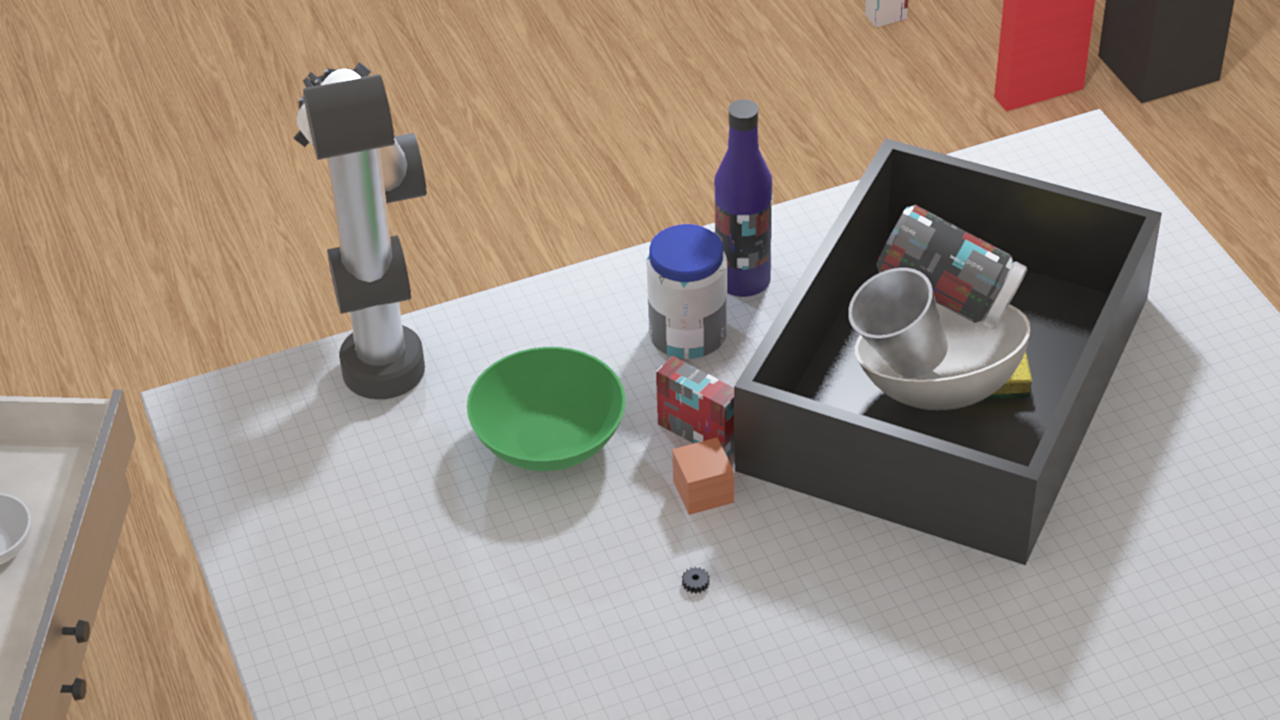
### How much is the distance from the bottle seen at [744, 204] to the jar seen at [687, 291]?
approx 12 cm

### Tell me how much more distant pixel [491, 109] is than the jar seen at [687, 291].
Approximately 166 cm.

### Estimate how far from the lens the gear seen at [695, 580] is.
That's 218 cm.

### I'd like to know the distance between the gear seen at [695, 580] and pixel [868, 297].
Approximately 33 cm.

